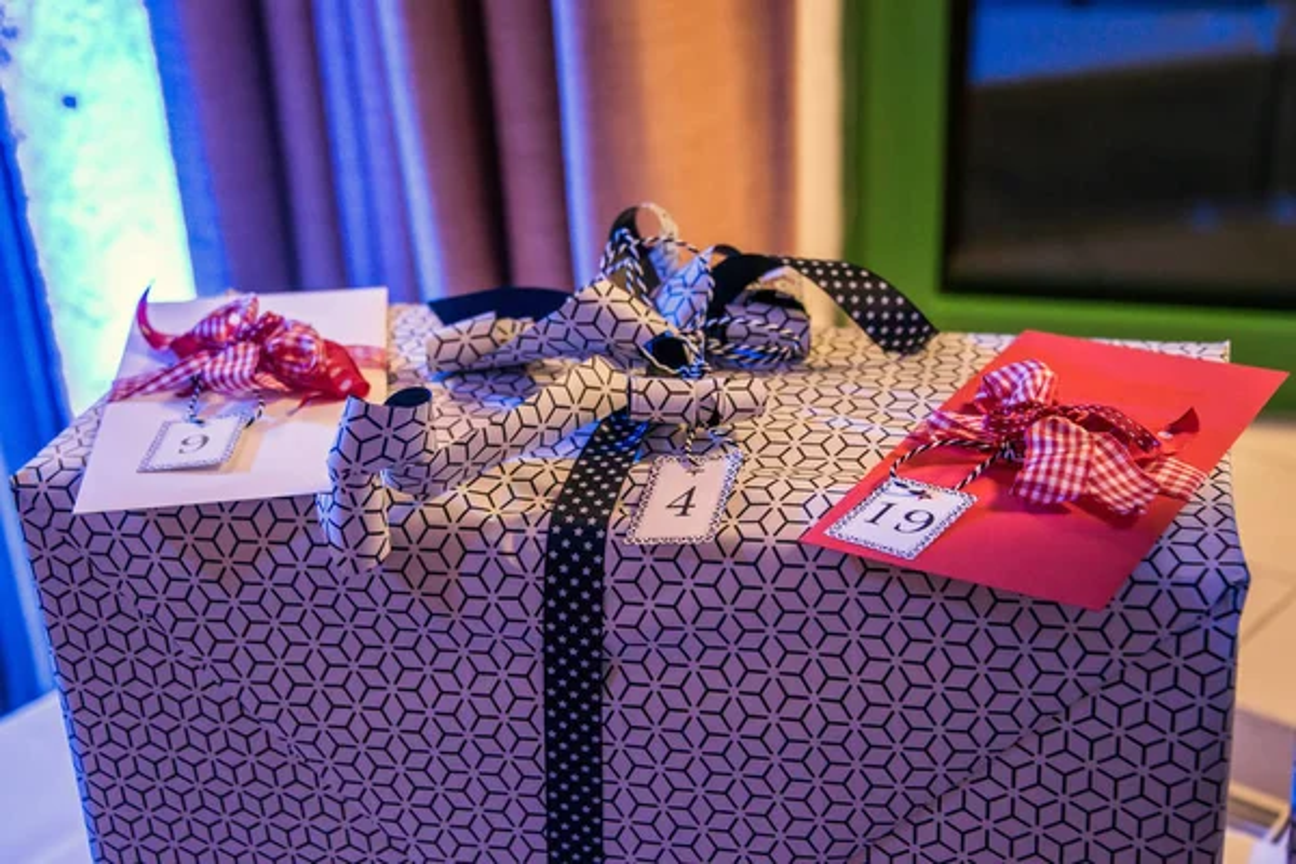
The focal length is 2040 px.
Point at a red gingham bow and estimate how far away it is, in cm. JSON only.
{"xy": [1065, 443], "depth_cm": 65.6}
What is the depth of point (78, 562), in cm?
69.5
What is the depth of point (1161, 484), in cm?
65.2
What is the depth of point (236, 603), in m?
0.691
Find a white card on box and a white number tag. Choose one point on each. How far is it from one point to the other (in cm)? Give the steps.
White card on box: pixel (262, 443), depth ≈ 71.1 cm
White number tag: pixel (901, 517), depth ≈ 64.4 cm
Difference in the image plane ≈ 21.6 cm
Depth difference = 71.1 - 64.4 = 6.7 cm
Total distance = √(difference in the image plane² + depth difference²) = √(21.6² + 6.7²) = 22.6 cm
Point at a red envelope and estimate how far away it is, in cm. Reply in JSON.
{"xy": [1070, 528], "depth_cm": 63.5}
